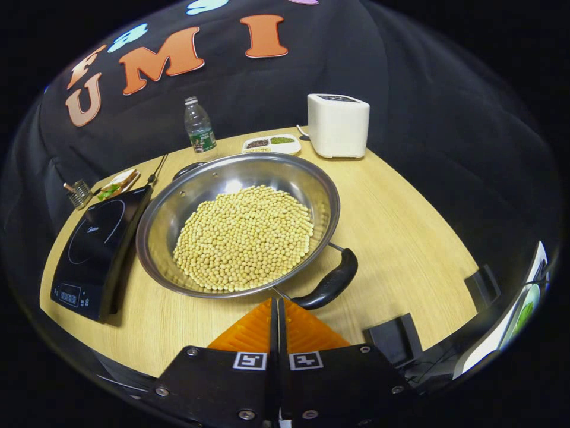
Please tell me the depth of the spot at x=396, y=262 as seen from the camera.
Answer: 0.212 meters
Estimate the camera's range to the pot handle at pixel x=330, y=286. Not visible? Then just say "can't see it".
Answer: 0.145 meters
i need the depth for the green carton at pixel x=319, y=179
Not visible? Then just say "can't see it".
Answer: can't see it
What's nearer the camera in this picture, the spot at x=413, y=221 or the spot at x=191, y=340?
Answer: The spot at x=191, y=340
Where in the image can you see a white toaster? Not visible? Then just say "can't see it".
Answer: x=338, y=125
